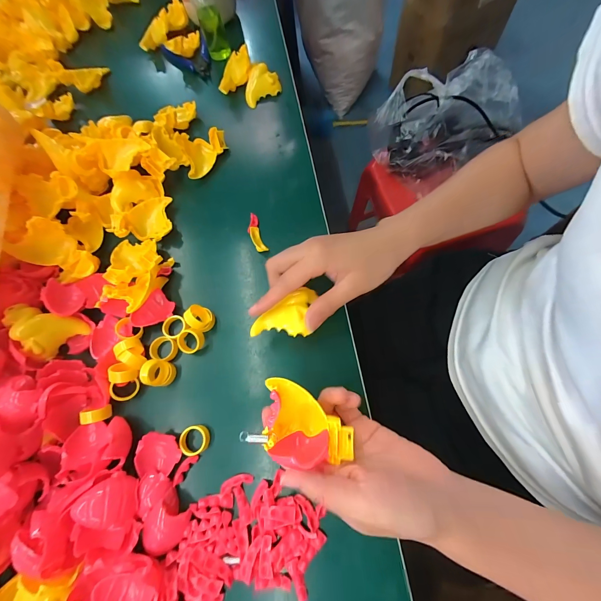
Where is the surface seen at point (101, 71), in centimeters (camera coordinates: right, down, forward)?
(-31.4, -36.1, 44.3)

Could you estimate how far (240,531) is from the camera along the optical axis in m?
0.238

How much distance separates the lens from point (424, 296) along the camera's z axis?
1.353 ft

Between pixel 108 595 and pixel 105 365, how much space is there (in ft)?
0.600

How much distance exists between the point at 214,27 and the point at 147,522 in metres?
0.653

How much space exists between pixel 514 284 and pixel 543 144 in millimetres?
141

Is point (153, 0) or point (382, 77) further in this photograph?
point (382, 77)

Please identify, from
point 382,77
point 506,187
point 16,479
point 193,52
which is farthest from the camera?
point 382,77

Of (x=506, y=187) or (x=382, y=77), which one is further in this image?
(x=382, y=77)

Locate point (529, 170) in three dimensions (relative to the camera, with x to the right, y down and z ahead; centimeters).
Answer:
(24.1, -13.7, 29.6)

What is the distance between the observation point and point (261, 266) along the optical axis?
1.066ft

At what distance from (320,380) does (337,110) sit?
145.3 centimetres

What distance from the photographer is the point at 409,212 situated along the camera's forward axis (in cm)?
27.7

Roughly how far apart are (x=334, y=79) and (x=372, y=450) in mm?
1621

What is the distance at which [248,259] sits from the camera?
33.2 centimetres

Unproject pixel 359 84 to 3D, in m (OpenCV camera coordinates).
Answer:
(0.283, -1.037, 1.346)

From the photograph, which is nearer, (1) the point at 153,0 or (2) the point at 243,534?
(2) the point at 243,534

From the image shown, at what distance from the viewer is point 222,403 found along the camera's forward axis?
289mm

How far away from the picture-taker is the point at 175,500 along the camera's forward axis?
0.251 metres

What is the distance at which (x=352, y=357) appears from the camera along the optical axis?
28.4 centimetres

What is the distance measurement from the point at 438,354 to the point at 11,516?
0.469 metres

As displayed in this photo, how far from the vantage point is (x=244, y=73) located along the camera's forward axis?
0.418m

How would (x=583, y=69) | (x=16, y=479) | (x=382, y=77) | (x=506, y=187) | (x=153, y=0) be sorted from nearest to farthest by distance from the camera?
1. (x=583, y=69)
2. (x=16, y=479)
3. (x=506, y=187)
4. (x=153, y=0)
5. (x=382, y=77)
